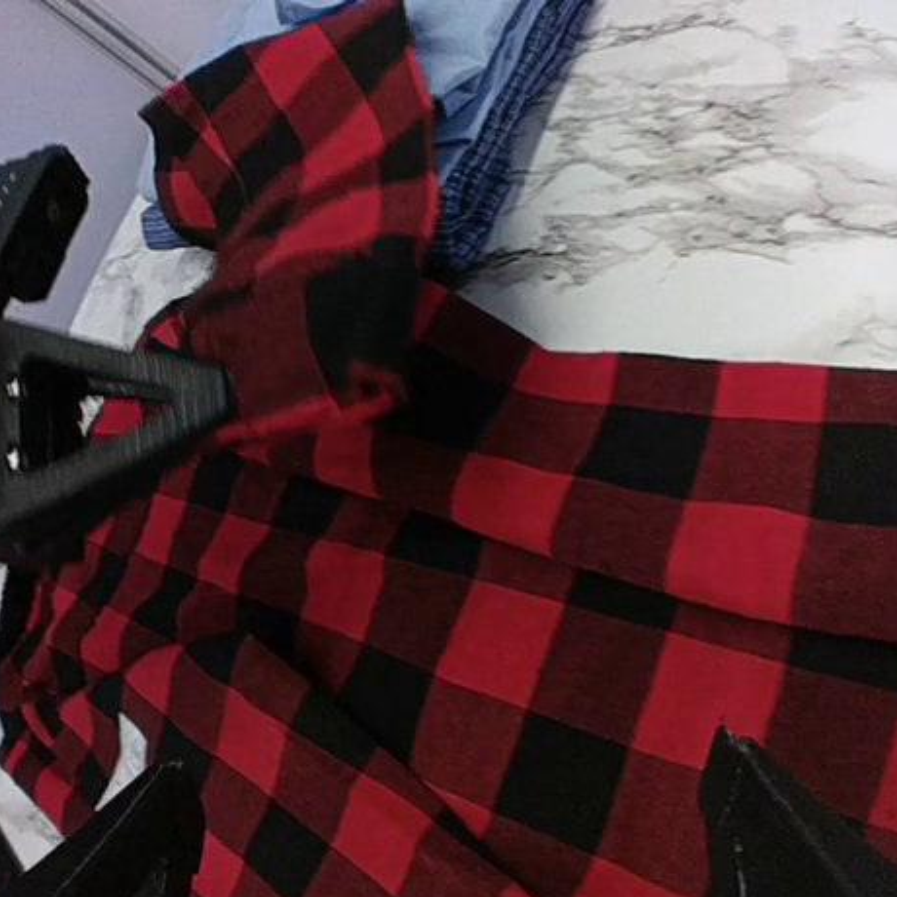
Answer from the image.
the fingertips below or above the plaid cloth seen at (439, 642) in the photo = below
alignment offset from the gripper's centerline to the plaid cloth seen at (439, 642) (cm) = right 0.3 and down 8.4
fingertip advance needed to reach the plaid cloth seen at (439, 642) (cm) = 13.4
